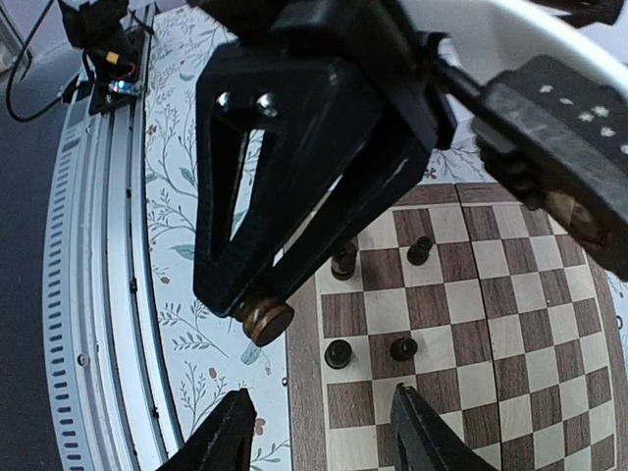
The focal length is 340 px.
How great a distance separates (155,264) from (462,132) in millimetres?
311

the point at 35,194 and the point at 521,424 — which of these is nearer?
the point at 521,424

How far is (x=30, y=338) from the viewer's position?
0.762 feet

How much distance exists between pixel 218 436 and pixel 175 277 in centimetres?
21.7

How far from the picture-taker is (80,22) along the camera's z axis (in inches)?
10.66

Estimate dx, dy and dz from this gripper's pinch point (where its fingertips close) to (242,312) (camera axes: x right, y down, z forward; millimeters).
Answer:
(-23, -29, 3)

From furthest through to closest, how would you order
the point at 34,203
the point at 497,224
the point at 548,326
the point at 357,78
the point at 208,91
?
the point at 34,203 > the point at 497,224 > the point at 548,326 > the point at 208,91 > the point at 357,78

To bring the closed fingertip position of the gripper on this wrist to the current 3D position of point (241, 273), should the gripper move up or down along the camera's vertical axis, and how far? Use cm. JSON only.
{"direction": "up", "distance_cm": 4.1}

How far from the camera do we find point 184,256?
0.27m

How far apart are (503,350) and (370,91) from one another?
0.21 m

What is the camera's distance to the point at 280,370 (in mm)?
229

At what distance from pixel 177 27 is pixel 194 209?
355 mm

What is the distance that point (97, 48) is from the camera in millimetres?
320

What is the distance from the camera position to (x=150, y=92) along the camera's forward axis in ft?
1.19

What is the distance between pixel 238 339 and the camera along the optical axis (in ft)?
0.79

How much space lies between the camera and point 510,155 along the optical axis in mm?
62

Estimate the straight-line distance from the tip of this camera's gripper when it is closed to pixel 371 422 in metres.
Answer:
0.12

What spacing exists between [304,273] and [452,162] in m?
0.25

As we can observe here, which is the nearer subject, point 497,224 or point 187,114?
point 497,224

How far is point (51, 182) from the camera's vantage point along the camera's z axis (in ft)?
1.02

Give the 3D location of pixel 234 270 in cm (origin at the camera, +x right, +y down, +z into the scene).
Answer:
(-2.3, 1.0, 9.1)

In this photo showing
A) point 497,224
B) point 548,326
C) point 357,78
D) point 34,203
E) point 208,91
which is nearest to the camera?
point 357,78

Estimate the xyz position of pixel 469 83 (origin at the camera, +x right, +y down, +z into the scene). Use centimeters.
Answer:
(4.0, -3.9, 7.5)

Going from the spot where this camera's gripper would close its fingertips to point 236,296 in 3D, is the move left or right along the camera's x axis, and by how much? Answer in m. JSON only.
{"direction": "left", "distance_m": 0.024}

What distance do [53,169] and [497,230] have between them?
480 mm

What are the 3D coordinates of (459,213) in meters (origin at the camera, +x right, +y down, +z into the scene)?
(0.115, -0.016, 0.250)

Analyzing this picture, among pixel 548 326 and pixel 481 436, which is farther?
pixel 548 326
